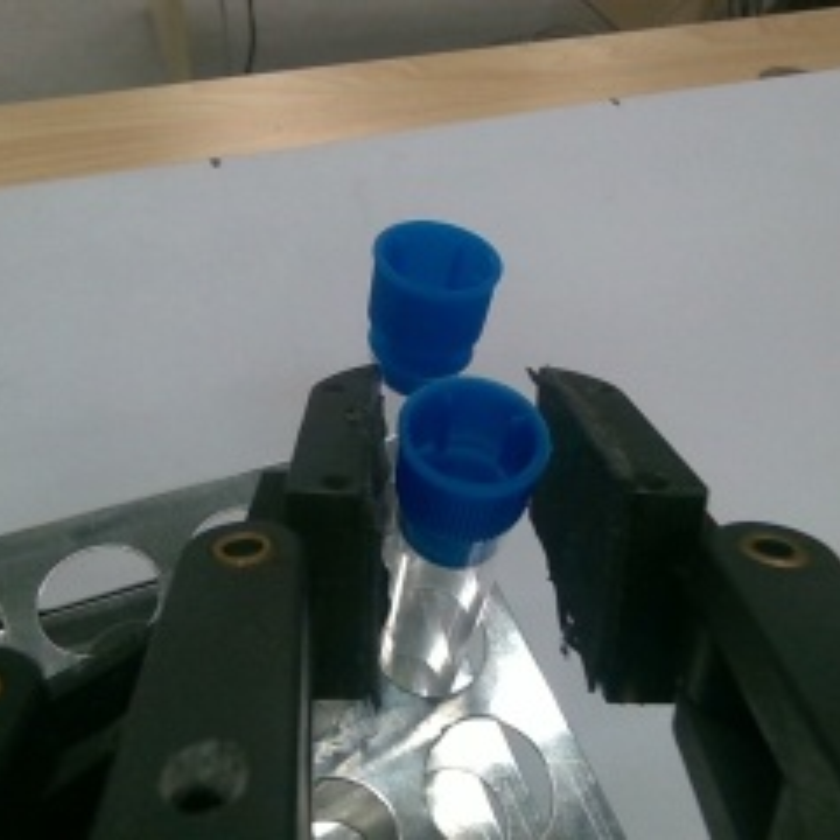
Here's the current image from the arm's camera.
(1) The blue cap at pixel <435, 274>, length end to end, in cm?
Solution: 1.9 cm.
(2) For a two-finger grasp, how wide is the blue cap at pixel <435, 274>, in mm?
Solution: 12 mm.
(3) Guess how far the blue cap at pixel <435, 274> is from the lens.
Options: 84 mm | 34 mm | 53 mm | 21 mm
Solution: 84 mm
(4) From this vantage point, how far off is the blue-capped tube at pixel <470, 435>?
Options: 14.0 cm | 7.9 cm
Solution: 7.9 cm
